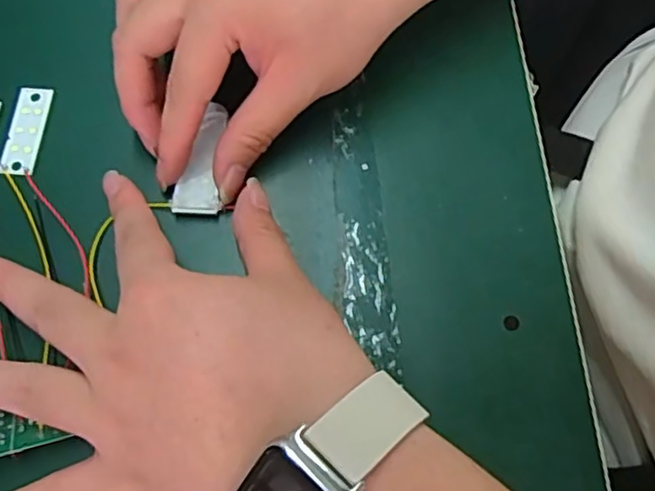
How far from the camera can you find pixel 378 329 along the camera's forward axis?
10.60 inches

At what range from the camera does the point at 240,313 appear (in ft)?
0.688

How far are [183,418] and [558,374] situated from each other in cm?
15.1

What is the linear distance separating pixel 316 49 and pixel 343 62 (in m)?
0.015

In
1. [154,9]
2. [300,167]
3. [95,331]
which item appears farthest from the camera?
[300,167]

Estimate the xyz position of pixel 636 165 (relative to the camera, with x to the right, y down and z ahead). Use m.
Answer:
(0.136, -0.035, 0.286)

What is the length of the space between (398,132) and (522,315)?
3.92 inches

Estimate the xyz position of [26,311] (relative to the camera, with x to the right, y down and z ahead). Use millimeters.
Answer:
(-117, 26, 245)

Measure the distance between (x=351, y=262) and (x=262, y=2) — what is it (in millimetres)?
113

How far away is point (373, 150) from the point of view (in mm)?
296

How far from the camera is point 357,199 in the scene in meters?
0.289

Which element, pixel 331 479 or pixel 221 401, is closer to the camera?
pixel 331 479

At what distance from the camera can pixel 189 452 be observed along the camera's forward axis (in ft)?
0.662

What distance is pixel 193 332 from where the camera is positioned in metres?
0.207

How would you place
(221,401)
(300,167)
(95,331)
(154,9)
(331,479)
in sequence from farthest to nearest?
1. (300,167)
2. (154,9)
3. (95,331)
4. (221,401)
5. (331,479)

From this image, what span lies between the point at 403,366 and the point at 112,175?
0.505 ft

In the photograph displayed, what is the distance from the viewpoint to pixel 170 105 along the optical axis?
26.5cm

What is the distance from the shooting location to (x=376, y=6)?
262mm

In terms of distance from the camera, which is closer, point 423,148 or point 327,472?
point 327,472

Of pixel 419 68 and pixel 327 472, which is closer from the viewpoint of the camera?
pixel 327 472

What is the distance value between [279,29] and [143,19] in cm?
5.7

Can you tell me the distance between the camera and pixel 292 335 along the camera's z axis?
205 mm

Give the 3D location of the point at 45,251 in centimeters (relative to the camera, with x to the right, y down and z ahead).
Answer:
(-12.3, 0.3, 27.4)
